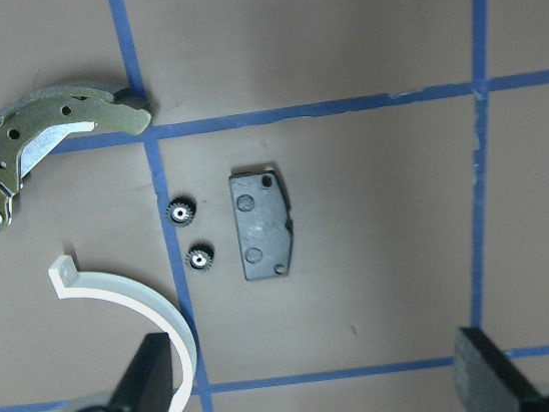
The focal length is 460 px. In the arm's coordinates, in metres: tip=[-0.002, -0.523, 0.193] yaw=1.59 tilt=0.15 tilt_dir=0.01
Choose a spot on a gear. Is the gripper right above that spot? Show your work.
Gear: pixel (180, 212)
Spot straight below the gripper: (291, 180)
Gap right in the picture ≈ -0.085 m
Gap up in the picture ≈ -0.022 m
Picture right, in the arm's axes = (cos(yaw), sin(yaw)) = (cos(1.59), sin(1.59)) = (-0.019, 1.000)
Picture up, in the arm's axes = (-sin(yaw), cos(yaw)) = (-1.000, -0.019)
Move = gap right × picture right + gap up × picture up = -0.085 × (-0.019, 1.000) + (-0.022) × (-1.000, -0.019) = (0.024, -0.085) m
New position = tip + move = (-0.002, -0.523) + (0.024, -0.085) = (0.022, -0.608) m
Distance to move = √(0.024² + (-0.085)²) = 0.088 m
Lined up (within 0.02 m)? 0.088 ≥ 0.02, so no
